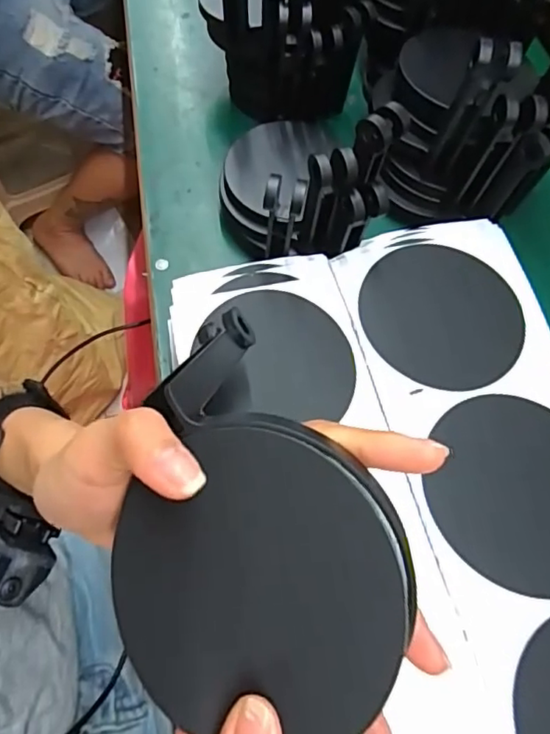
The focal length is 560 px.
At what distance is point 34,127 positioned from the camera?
1272 millimetres

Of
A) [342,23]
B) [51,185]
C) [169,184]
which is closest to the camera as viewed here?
[342,23]

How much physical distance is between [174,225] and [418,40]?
23.8 cm

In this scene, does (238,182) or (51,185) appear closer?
(238,182)

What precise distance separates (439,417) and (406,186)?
0.600ft

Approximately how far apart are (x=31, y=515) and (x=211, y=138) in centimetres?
33.3

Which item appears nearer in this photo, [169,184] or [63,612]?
[63,612]

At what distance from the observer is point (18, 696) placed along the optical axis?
358 millimetres

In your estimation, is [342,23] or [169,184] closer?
[342,23]

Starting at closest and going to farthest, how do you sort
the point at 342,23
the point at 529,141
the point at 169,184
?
the point at 529,141, the point at 342,23, the point at 169,184

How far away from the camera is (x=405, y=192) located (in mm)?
426

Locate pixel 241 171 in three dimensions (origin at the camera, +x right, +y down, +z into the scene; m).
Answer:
(-0.027, -0.155, 0.409)

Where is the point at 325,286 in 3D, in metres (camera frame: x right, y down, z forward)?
(0.030, -0.058, 0.365)

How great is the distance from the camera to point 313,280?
36.5 cm

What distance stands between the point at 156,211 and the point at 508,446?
0.29 metres

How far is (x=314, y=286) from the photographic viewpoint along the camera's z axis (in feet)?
1.19

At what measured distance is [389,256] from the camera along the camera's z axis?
1.217ft

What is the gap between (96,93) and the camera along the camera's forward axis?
784mm

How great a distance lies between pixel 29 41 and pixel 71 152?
1.911 feet

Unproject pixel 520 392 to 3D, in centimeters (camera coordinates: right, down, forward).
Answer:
(13.4, 0.6, 34.6)

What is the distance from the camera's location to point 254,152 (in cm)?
40.8

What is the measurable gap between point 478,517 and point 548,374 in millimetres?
92

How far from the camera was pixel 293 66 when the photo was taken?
1.407 ft
